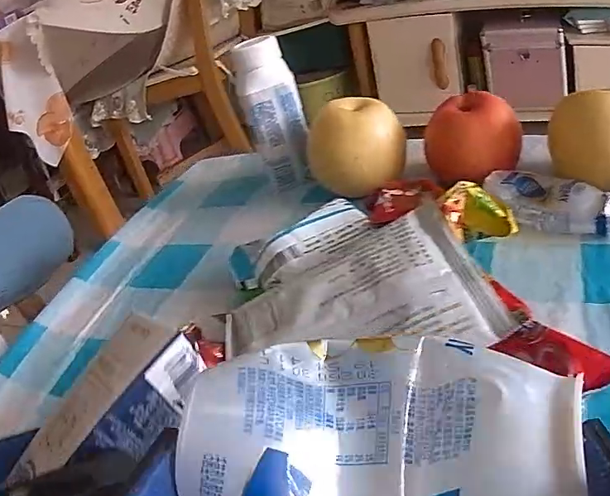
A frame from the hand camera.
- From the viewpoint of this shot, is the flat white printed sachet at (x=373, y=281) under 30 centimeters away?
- yes
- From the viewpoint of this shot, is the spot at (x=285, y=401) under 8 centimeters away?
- no
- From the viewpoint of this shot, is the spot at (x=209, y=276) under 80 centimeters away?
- yes
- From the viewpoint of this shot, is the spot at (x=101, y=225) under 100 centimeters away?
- no
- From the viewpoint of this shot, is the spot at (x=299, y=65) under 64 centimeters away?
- no
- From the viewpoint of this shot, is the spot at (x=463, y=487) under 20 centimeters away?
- yes
